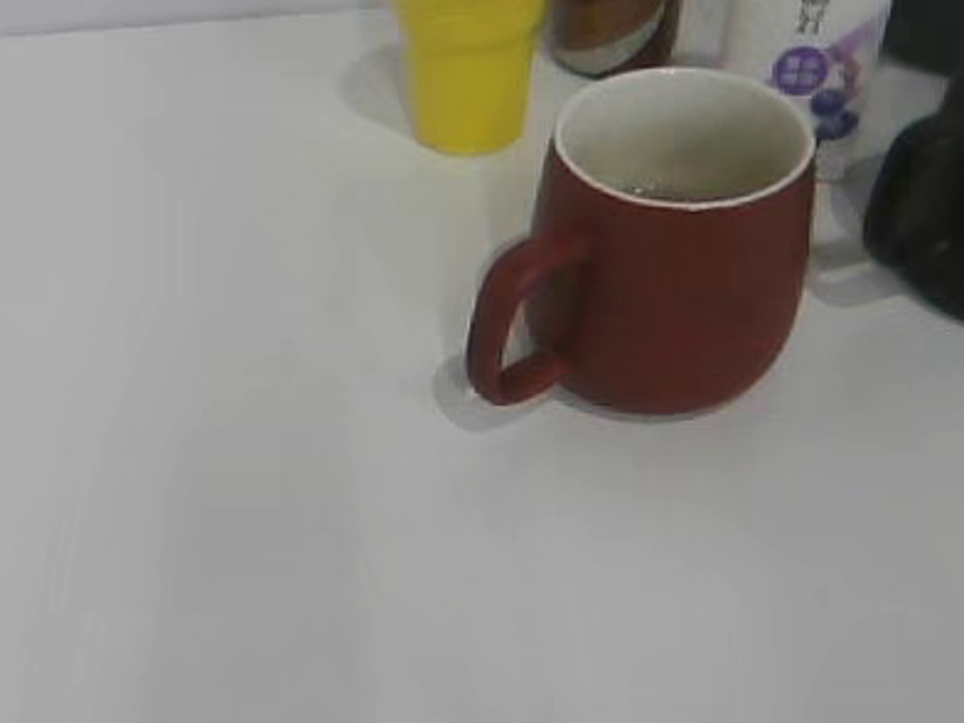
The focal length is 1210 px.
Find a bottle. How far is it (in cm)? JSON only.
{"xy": [611, 28], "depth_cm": 52.7}
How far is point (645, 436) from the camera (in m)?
0.40
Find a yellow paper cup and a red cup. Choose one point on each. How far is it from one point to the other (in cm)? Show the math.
Yellow paper cup: at (468, 28), depth ≈ 46.6 cm
Red cup: at (655, 276), depth ≈ 36.1 cm
Gap across the image ≈ 12.5 cm
Depth gap = 46.6 - 36.1 = 10.5 cm
Distance = √(gap across the image² + depth gap²) = √(12.5² + 10.5²) = 16.3 cm
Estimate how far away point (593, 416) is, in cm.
40.3
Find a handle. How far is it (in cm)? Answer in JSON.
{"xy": [534, 261], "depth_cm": 36.0}
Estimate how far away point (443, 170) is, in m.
0.51
